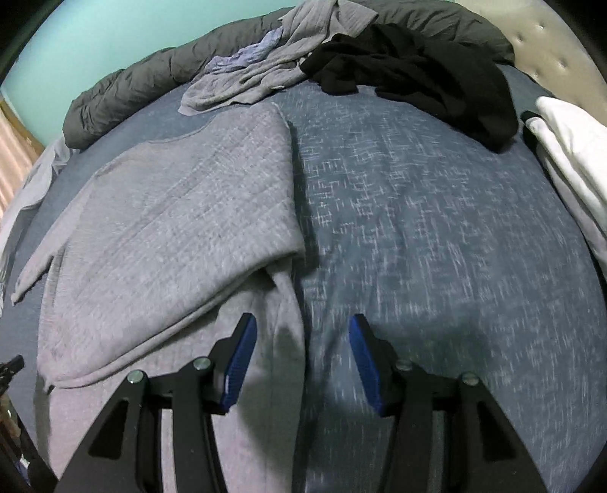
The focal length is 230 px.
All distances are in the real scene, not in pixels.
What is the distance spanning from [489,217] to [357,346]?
0.539 ft

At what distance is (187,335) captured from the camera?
150 mm

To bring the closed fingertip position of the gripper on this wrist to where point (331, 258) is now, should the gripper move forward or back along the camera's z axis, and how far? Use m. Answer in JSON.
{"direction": "forward", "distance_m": 0.037}

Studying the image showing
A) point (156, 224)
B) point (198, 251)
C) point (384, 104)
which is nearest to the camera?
point (198, 251)

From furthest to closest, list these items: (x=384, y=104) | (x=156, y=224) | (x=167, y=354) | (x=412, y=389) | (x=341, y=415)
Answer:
(x=384, y=104) > (x=156, y=224) > (x=167, y=354) > (x=341, y=415) > (x=412, y=389)

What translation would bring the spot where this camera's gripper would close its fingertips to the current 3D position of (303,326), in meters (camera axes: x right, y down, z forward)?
(0.000, 0.006, 0.017)

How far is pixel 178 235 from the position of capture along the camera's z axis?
196mm

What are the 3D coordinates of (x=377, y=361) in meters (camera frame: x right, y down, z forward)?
(0.029, 0.039, 0.080)

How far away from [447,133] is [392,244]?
0.184m

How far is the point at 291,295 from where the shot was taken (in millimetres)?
146

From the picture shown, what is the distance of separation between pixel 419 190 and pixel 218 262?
6.93 inches

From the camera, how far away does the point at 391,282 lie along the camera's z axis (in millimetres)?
149

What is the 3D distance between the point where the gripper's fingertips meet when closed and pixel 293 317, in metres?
0.014

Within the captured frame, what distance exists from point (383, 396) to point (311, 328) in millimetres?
83

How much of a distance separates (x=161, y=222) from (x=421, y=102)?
36.5 cm

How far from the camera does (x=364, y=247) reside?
0.165m

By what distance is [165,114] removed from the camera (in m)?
0.428

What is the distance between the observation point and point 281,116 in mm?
231

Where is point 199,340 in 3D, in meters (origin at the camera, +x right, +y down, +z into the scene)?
(-0.072, 0.056, 0.146)

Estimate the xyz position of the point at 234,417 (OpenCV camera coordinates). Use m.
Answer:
(-0.040, 0.093, 0.112)

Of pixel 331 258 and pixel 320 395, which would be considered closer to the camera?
pixel 320 395

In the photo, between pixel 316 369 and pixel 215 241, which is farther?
pixel 215 241

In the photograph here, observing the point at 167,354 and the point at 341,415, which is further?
the point at 167,354

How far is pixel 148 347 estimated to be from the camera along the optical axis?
0.151 m

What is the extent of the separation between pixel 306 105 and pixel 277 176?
18.7 centimetres

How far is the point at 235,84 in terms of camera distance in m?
0.362

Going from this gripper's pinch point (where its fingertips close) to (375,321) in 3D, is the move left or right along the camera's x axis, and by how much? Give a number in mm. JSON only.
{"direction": "right", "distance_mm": 45}
